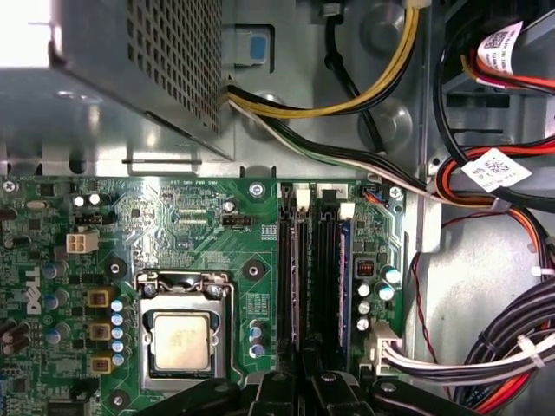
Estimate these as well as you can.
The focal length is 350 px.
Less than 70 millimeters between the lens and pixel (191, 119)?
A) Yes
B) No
B
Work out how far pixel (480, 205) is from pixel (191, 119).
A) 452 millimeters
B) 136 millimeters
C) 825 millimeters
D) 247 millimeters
B
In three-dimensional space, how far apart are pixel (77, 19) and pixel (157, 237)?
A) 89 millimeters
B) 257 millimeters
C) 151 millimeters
C
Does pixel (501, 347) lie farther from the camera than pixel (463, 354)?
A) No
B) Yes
A
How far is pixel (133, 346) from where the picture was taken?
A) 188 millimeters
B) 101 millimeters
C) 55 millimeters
A
